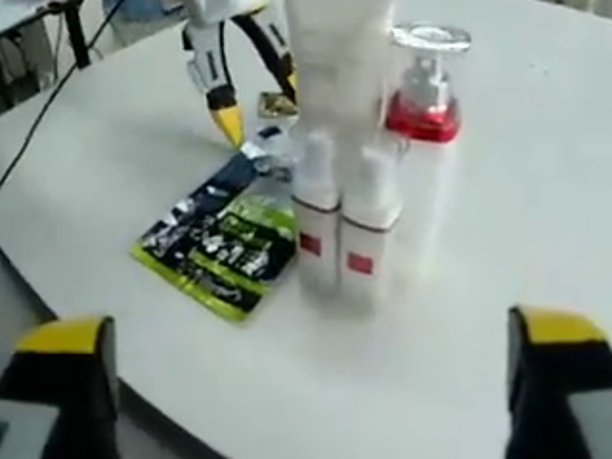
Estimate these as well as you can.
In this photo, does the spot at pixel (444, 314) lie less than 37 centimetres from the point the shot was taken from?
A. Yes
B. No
A
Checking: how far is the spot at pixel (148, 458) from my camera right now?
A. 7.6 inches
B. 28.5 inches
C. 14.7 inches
A
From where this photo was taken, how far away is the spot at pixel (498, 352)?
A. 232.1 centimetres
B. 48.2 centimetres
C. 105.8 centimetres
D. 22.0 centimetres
D
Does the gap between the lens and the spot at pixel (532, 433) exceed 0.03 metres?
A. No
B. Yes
B
